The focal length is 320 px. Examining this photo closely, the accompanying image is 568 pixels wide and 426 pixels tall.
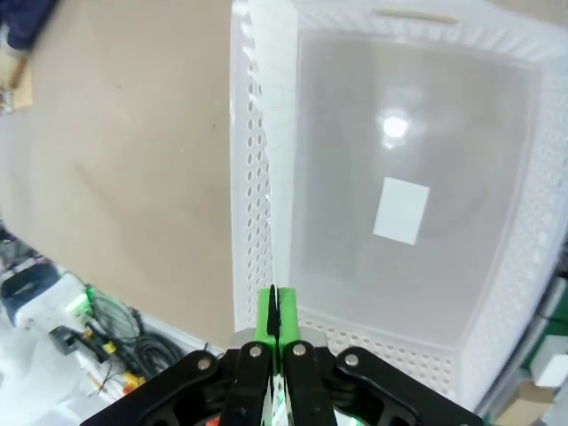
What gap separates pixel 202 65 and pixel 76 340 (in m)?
1.16

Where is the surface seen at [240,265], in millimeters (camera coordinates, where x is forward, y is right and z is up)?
(241, -33, -35)

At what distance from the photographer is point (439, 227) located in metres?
0.23

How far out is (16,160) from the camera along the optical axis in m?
0.54

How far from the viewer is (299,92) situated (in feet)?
0.80

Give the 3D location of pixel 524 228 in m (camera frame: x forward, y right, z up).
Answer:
(0.180, 0.167, -0.006)

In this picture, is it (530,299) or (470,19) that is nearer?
(470,19)

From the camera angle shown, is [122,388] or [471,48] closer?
[471,48]

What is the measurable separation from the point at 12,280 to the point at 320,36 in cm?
275.3

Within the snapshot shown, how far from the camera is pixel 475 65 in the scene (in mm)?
180

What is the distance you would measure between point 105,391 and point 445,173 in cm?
131.2

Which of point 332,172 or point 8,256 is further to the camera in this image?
point 8,256

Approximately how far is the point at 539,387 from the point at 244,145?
4.481ft

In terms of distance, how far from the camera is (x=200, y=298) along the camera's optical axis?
39.0cm

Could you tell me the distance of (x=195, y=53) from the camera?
0.883 ft

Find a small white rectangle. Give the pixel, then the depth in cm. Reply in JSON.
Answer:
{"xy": [401, 210], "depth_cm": 24.4}

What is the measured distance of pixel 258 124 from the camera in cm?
21.1

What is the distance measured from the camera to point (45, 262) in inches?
83.56
